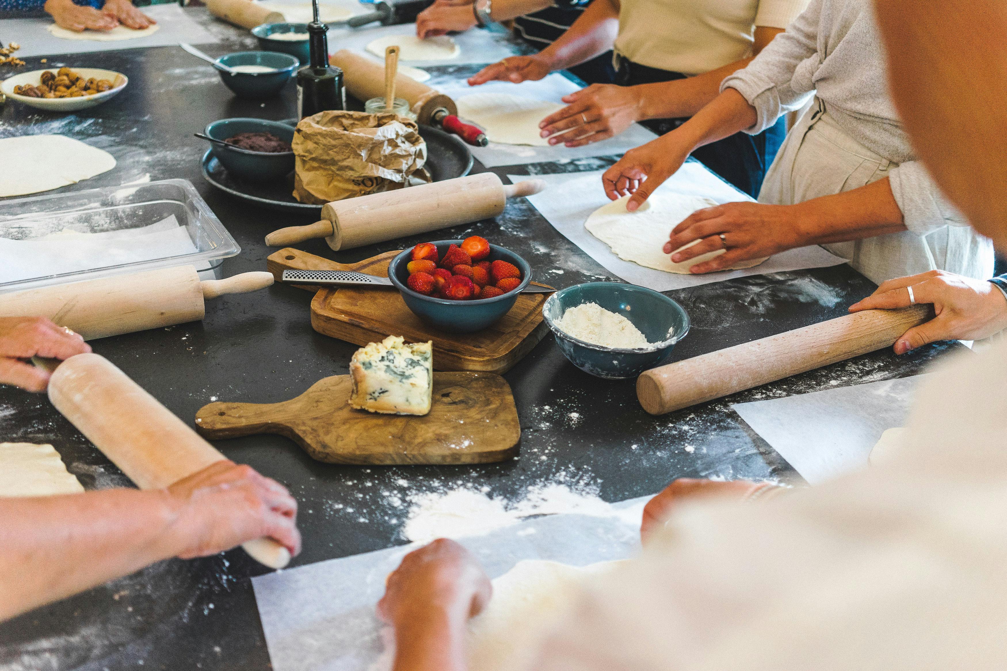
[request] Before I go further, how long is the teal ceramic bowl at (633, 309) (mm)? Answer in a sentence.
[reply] The longest visible dimension of the teal ceramic bowl at (633, 309) is 151 millimetres.
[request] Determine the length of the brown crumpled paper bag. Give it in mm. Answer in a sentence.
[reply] The longest side of the brown crumpled paper bag is approximately 172 millimetres.
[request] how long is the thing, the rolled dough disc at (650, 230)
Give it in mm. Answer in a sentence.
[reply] The length of the rolled dough disc at (650, 230) is about 255 millimetres.
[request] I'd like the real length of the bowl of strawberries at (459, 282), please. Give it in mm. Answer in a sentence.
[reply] The maximum extent of the bowl of strawberries at (459, 282) is roughly 147 millimetres.
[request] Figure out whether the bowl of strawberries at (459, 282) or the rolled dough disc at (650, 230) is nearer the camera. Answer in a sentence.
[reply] Of the rolled dough disc at (650, 230) and the bowl of strawberries at (459, 282), nearest the camera position is the bowl of strawberries.
